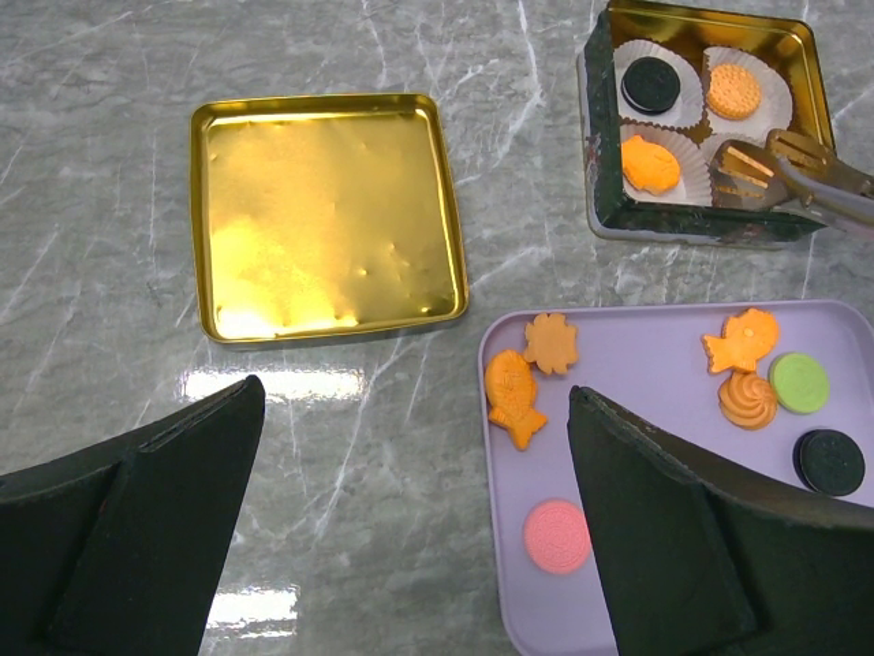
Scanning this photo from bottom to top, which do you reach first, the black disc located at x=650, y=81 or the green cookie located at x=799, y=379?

The green cookie

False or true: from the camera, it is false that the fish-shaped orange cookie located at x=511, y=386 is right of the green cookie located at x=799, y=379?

True

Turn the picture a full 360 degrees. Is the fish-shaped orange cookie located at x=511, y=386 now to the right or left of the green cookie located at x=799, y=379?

Left

